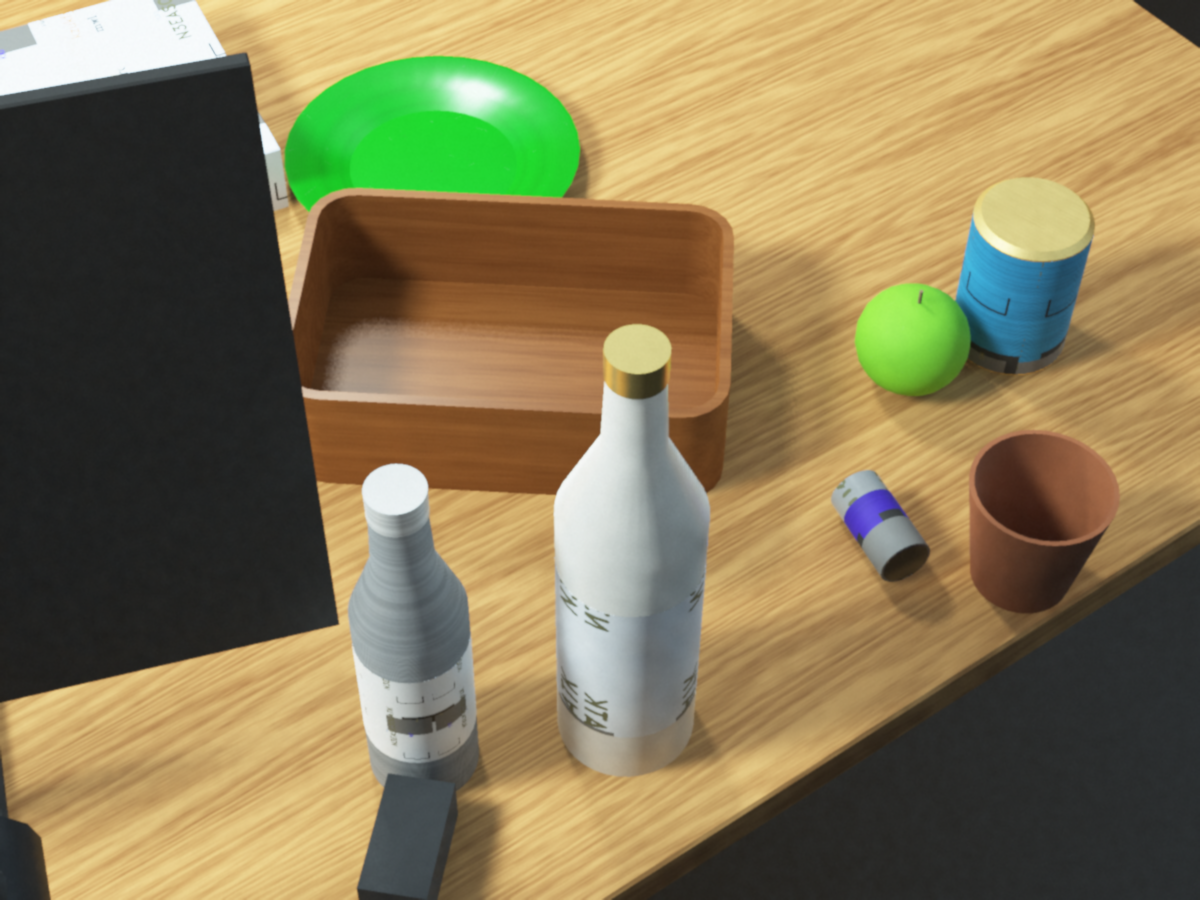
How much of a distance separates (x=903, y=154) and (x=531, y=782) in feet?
1.88

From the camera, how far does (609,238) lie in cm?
129.0

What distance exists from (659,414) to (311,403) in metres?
0.33

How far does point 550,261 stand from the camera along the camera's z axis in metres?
1.31

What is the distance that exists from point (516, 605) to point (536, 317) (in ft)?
0.75

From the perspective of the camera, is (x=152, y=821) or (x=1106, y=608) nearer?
(x=152, y=821)

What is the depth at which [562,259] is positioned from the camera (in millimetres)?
1307

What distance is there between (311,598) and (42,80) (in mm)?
543

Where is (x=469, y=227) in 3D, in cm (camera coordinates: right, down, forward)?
(-8.4, -14.4, 129.0)

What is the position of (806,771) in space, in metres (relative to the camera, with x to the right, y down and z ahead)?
(0.113, 0.176, 1.094)

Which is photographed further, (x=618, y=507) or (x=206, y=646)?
(x=206, y=646)

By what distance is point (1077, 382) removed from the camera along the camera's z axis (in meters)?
1.28

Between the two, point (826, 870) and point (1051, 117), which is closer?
point (1051, 117)

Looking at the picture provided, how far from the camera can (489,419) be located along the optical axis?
3.826 feet

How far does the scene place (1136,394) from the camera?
1.27 meters

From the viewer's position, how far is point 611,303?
1.32m

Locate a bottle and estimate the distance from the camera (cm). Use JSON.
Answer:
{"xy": [412, 640], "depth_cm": 96.9}

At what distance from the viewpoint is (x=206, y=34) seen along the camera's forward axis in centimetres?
141.6
